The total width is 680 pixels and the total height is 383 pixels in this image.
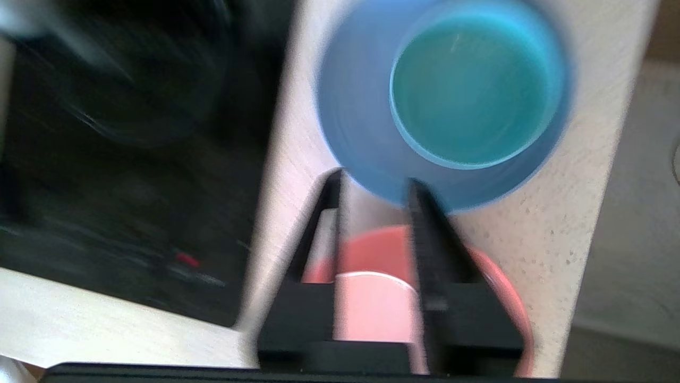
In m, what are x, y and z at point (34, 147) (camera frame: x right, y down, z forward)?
(-0.315, -0.051, 0.350)

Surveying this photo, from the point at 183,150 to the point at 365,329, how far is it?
0.237 m

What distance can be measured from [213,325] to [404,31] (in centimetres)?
33.0

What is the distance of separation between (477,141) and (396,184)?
0.250 ft

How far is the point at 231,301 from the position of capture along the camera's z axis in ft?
1.099

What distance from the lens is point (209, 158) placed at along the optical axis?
328mm

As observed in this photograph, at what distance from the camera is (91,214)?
13.73 inches

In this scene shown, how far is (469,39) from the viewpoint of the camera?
0.292 m

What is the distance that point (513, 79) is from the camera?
0.283 meters

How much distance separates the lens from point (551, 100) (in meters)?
0.267

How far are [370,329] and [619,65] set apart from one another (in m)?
0.301

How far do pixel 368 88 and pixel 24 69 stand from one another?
0.345 metres

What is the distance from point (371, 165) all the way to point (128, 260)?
10.35 inches

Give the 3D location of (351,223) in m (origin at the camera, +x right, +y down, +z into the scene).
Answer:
(0.008, 0.023, 0.310)

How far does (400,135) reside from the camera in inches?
11.78

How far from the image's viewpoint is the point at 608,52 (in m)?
0.280

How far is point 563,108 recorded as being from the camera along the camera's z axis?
10.66 inches

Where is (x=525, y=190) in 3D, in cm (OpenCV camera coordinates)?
(15.7, -0.5, 29.5)
